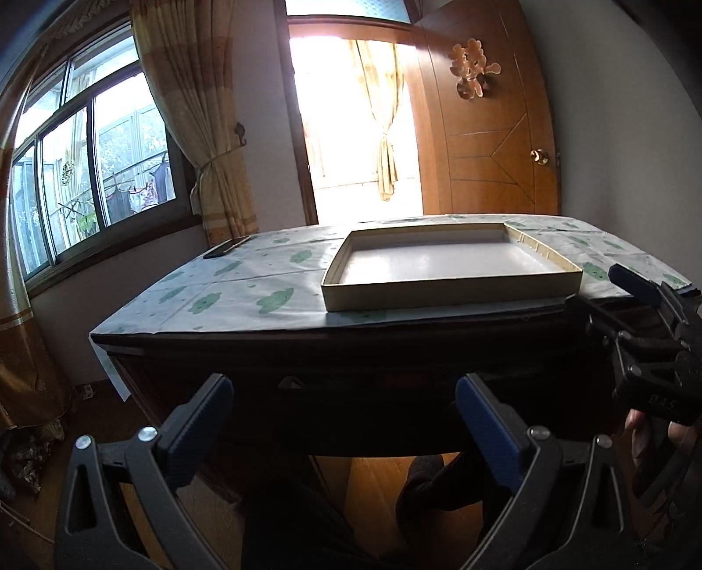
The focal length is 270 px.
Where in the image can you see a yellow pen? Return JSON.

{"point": null}

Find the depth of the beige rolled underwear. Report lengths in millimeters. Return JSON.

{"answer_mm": null}

At which pixel can you see a tied curtain, and how far away, in millimeters? Return JSON.

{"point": [198, 132], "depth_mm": 883}

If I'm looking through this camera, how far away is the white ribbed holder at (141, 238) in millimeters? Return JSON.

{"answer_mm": null}

Okay, the spot at pixel (166, 253) versus the spot at pixel (328, 363): which one's closer to the camera? Return JSON.

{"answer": "spot at pixel (328, 363)"}

Locate the open wooden door and estimate the distance from the camera (millimeters). Return JSON.

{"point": [492, 132], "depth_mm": 875}

